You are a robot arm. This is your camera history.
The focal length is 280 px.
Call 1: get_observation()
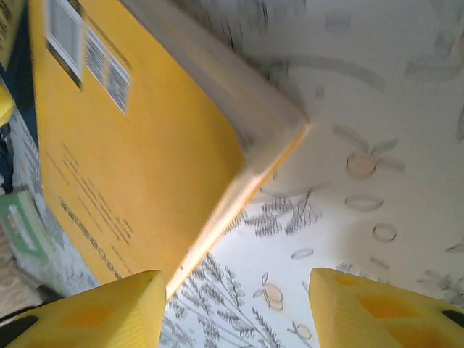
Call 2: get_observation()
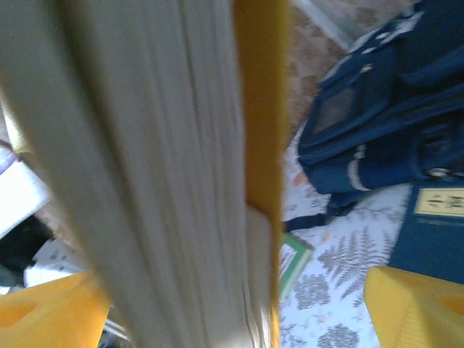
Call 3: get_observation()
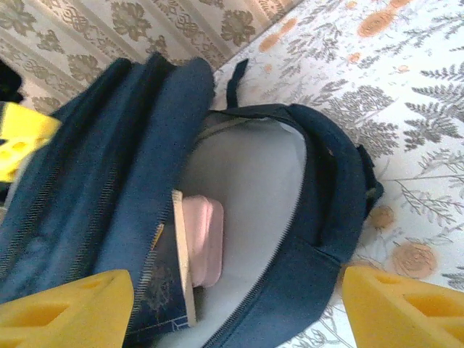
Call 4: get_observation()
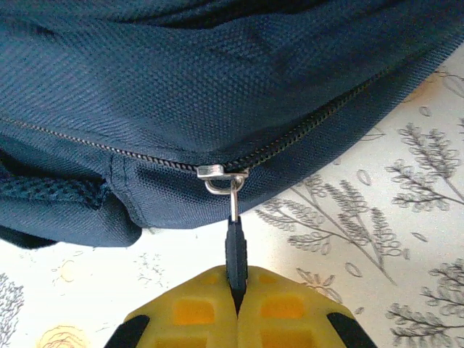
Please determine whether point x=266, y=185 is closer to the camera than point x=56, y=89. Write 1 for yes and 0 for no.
0

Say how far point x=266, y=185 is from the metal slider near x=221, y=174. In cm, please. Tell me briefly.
Approximately 2.4 centimeters.

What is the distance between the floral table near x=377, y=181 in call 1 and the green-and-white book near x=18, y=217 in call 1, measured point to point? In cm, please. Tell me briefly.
Approximately 42.7 centimeters.

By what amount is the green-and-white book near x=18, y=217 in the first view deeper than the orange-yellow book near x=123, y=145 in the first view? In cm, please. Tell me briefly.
About 24.2 centimeters further away.

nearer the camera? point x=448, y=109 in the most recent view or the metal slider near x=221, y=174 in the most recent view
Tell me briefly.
Looks like the metal slider near x=221, y=174 in the most recent view.

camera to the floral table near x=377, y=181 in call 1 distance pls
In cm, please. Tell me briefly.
Roughly 8.5 centimeters.

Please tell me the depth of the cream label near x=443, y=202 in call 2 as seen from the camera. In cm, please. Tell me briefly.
Estimated at 28.9 centimeters.

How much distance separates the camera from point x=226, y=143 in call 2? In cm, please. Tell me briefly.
6.4 centimeters from the camera.

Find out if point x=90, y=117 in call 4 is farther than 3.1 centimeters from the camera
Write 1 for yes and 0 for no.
1

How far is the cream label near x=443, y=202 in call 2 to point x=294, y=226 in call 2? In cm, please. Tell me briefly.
Roughly 25.6 centimeters.

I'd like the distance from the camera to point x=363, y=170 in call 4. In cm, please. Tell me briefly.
Maybe 11.6 centimeters.

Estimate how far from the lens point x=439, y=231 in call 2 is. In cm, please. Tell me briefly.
I'd estimate 27.8 centimeters.

